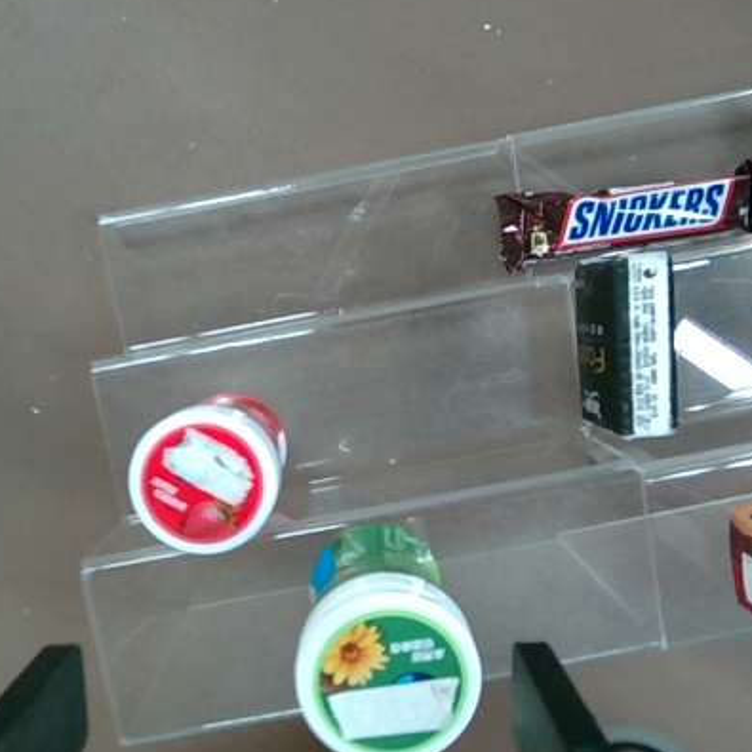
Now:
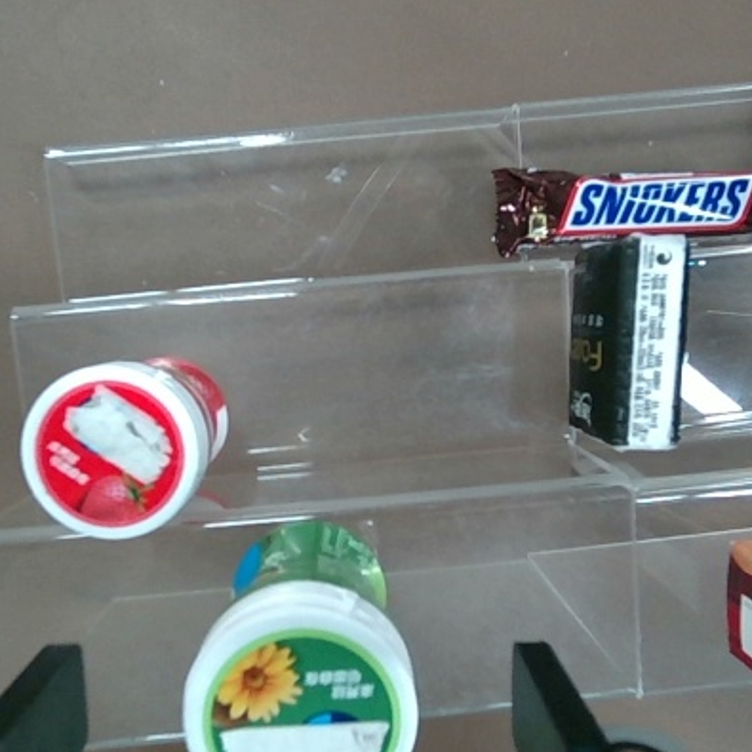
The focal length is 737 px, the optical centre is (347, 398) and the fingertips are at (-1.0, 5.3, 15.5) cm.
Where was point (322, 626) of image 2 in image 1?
[399, 606]
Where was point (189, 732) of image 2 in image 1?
[302, 699]
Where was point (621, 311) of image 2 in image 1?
[617, 321]
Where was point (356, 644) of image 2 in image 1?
[427, 618]
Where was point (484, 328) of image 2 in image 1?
[501, 341]
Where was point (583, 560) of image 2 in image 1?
[605, 535]
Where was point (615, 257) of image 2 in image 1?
[608, 276]
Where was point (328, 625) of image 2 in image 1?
[404, 605]
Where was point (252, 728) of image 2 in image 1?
[352, 690]
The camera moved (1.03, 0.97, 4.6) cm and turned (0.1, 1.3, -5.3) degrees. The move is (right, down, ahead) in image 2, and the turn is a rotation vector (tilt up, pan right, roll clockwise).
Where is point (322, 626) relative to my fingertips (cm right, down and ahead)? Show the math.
Same point in image 1: (399, 606)
Lens distortion: small
Corrected for the turn = (399, 606) rotated by (-0.1, -1.3, 5.3) degrees = (363, 610)
Disparity in x = 363 - 322 = 41 px
Pixels from centre = 363 - 347 = 16 px
Depth = (focal length · move right - pixels from centre · move ahead) / disparity = (737 · 1.03 - 16 · 4.6) / 41 = (759.11 - 73.6) / 41 = 685.51 / 41 = 16.7 cm
Right of the camera = (x - centre x) · depth / focal length = (322 - 347) · 16.7 / 737 = -0.6 cm
Down from the camera = (y - centre y) · depth / focal length = (626 - 398) · 16.7 / 737 = 5.2 cm
Offset = (right, down, depth) - fingertips = (-0.6, 5.2, 16.7) - (-1.0, 5.3, 15.5) = (0.4, -0.1, 1.2) cm
Between the fingers? maybe
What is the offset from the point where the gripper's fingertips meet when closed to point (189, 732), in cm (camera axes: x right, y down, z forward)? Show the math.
Same point in image 1: (302, 699)
Lens distortion: small
Corrected for the turn = (302, 699) rotated by (-0.1, -1.3, 5.3) degrees = (257, 695)
Disparity in x = 257 - 189 = 68 px
Pixels from centre = 257 - 347 = -90 px
Depth = (focal length · move right - pixels from centre · move ahead) / disparity = (737 · 1.03 - (-90) · 4.6) / 68 = (759.11 - (-414)) / 68 = 1173.11 / 68 = 17.3 cm
Right of the camera = (x - centre x) · depth / focal length = (189 - 347) · 17.3 / 737 = -3.7 cm
Down from the camera = (y - centre y) · depth / focal length = (732 - 398) · 17.3 / 737 = 7.8 cm
Offset = (right, down, depth) - fingertips = (-3.7, 7.8, 17.3) - (-1.0, 5.3, 15.5) = (-2.7, 2.5, 1.8) cm
Between the fingers? no
